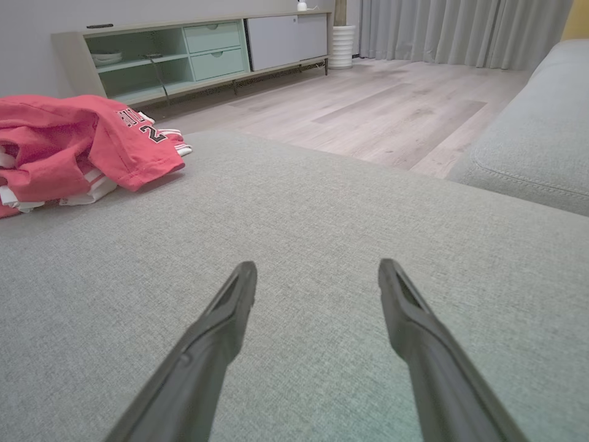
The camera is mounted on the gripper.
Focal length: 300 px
Query: Estimate the true distance between point <548, 180> and point <442, 115>. Round it.
Result: about 5 feet
Query: distance camera point <402, 16>
Round it.
Result: about 11 feet
Query: Tell me the distance between the camera and point <299, 86>. Round it.
Result: about 8 feet
Query: Point <331, 70> — depth? Round it.
Result: about 10 feet
Query: Need the farther of point <442, 115> and point <153, 284> from the camera.
Result: point <442, 115>
Query: How far away from the viewer does point <356, 131> sit? Round it.
Result: about 5 feet
